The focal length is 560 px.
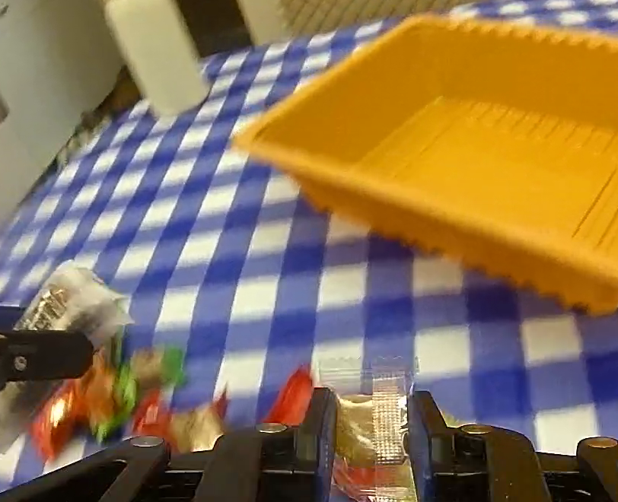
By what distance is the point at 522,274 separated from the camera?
0.914ft

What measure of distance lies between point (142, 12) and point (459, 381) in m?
0.472

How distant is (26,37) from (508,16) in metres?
2.355

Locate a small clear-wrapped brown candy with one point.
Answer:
[372, 417]

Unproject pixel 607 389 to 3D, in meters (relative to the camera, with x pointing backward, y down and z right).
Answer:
(-0.231, 0.064, 0.137)

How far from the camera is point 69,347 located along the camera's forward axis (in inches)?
8.00

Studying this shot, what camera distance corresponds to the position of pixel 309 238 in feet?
1.232

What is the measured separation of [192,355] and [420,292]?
0.139 meters

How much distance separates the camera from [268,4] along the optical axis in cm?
142.3

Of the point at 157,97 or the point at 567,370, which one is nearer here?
the point at 567,370

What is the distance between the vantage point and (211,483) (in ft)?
0.253

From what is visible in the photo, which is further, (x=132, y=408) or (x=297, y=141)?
(x=297, y=141)

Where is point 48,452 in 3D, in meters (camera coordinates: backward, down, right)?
(-0.306, 0.120, -0.162)

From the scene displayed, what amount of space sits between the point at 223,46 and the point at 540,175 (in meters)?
2.982

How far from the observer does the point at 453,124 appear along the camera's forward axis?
0.424m

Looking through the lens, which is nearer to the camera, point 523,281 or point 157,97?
point 523,281

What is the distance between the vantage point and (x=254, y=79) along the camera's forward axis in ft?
1.986

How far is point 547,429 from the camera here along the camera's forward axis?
229 millimetres
